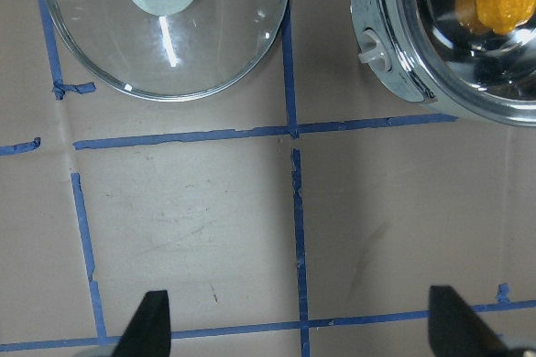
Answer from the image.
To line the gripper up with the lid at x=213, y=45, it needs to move 63 mm left.
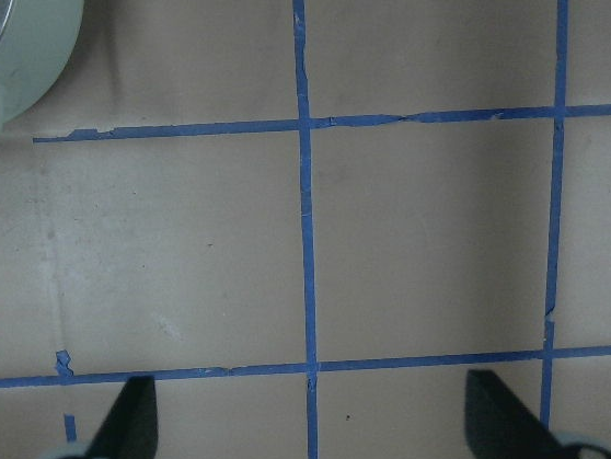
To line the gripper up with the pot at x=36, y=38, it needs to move 179 mm left.
